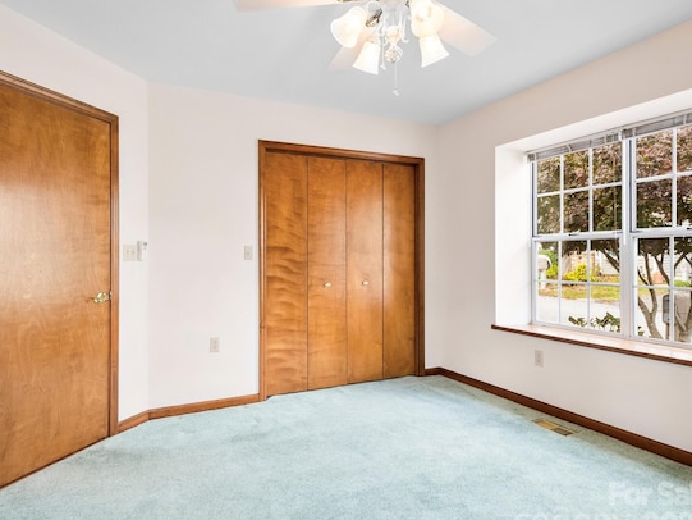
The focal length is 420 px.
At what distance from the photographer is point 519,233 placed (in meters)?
3.60

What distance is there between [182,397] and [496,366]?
8.10 ft

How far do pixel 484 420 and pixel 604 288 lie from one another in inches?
49.8

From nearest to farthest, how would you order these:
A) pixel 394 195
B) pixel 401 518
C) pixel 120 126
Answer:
1. pixel 401 518
2. pixel 120 126
3. pixel 394 195

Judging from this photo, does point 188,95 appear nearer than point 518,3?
No

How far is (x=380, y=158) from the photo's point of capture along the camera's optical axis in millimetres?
3822

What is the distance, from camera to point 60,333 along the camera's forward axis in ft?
7.73

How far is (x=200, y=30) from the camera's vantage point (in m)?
2.24

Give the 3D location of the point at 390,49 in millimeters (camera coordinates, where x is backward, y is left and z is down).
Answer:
(-1651, -175, -832)

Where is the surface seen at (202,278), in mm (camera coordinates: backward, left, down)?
(-3103, 1069, 135)

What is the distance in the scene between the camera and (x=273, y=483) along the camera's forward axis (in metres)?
2.13

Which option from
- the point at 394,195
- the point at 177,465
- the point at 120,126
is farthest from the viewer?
the point at 394,195

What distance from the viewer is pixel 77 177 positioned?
7.97 ft

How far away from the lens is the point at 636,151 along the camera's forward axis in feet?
9.37

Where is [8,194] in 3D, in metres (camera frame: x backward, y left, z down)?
(-2.06, 1.71, -0.33)

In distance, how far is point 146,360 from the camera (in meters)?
2.94

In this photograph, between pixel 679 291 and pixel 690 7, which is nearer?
pixel 690 7

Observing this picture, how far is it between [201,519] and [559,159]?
3.39 m

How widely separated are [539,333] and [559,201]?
1.06 metres

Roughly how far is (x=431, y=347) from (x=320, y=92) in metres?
2.49

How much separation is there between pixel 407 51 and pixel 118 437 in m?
2.99

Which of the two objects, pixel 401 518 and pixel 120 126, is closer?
pixel 401 518

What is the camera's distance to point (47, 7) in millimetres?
2009
